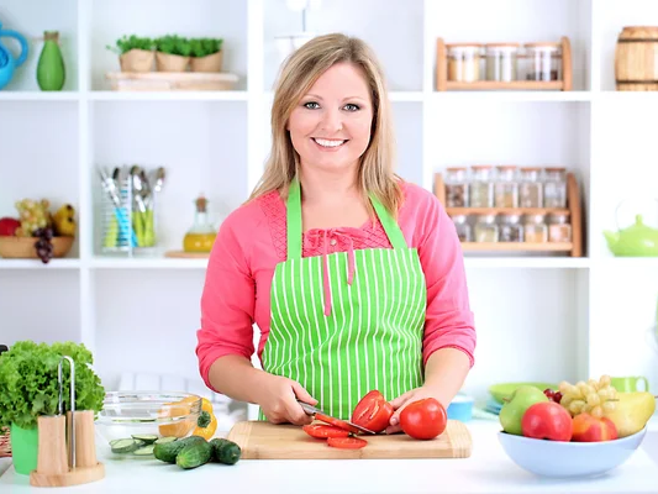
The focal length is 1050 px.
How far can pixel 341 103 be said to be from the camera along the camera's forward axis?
84.7 inches

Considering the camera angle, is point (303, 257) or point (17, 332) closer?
point (303, 257)

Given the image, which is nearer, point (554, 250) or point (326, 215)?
point (326, 215)

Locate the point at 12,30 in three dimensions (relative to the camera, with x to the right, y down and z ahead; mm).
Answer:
(-1149, -788, 3809)

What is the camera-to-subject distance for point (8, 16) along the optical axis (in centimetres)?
384

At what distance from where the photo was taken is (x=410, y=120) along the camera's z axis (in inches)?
149

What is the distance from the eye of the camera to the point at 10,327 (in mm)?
3888

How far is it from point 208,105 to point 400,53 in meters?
0.73

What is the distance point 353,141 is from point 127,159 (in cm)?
187

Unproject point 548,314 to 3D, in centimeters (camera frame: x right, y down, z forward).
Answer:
(82, 25, 389)

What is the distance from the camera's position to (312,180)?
2.27 m

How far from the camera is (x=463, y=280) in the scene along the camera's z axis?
2.26 m

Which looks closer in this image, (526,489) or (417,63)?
(526,489)

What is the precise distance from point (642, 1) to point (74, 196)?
220 cm

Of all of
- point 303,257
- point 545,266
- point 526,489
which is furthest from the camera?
point 545,266

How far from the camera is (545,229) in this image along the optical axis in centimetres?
370

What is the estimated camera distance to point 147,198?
3.77m

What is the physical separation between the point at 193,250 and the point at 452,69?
1113 millimetres

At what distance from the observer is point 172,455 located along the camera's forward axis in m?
1.75

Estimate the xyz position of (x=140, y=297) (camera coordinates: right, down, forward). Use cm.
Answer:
(-70, 19, 390)

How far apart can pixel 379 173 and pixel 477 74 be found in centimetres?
154

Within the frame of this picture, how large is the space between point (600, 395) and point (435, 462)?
30cm

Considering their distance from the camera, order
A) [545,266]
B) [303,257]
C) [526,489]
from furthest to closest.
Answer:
[545,266] > [303,257] > [526,489]
